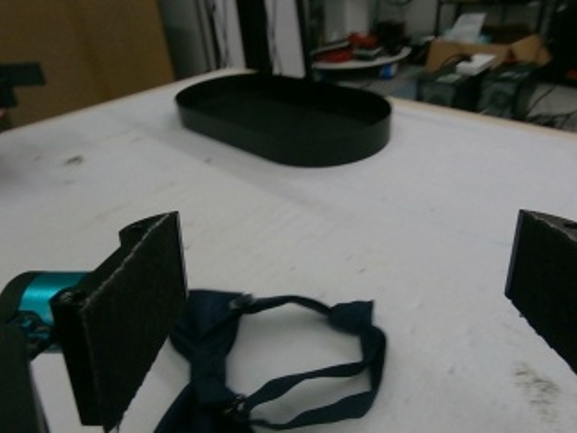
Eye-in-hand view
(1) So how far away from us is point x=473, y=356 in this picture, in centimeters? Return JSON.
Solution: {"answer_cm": 18.6}
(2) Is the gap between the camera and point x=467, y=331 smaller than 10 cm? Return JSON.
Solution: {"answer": false}
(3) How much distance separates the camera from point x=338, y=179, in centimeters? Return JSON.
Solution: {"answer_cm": 34.7}
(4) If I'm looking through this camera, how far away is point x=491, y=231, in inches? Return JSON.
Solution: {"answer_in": 10.4}
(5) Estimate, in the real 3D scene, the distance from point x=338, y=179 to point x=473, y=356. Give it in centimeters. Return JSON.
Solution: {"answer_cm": 19.5}
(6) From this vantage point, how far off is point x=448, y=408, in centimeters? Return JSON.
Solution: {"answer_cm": 16.6}
